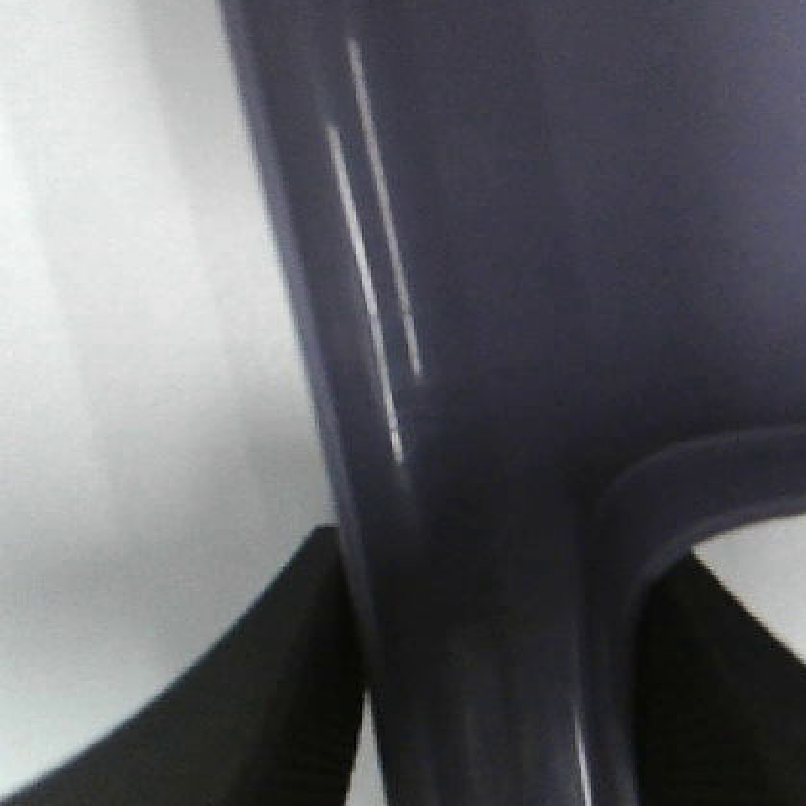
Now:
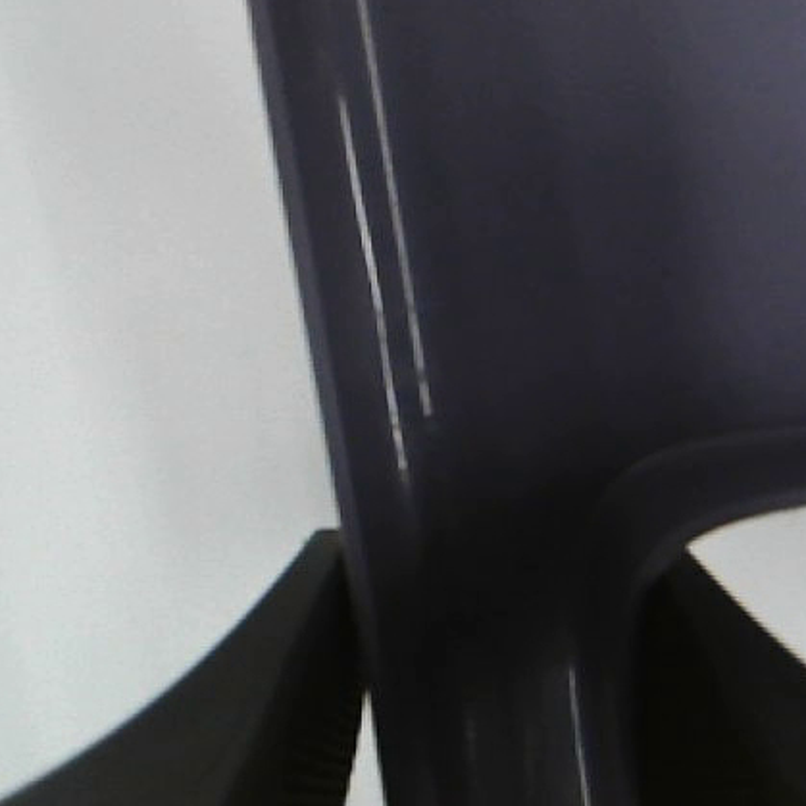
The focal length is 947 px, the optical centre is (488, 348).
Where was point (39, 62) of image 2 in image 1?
out of view
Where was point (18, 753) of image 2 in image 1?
out of view
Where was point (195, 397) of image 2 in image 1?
out of view
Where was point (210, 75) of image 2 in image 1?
out of view
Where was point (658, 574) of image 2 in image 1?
on the gripper
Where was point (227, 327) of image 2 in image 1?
out of view
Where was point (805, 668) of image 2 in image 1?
on the gripper
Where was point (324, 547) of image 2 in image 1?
on the gripper
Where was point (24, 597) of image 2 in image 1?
out of view
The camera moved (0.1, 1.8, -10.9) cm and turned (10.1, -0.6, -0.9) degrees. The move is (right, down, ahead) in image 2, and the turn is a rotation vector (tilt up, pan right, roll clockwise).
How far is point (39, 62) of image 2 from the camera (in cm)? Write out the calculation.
Same point in image 1: out of view, so can't triangulate
Depth by eye ≈ 21.8 cm
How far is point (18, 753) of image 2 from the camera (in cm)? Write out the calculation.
Same point in image 1: out of view, so can't triangulate
Depth by eye ≈ 22.1 cm
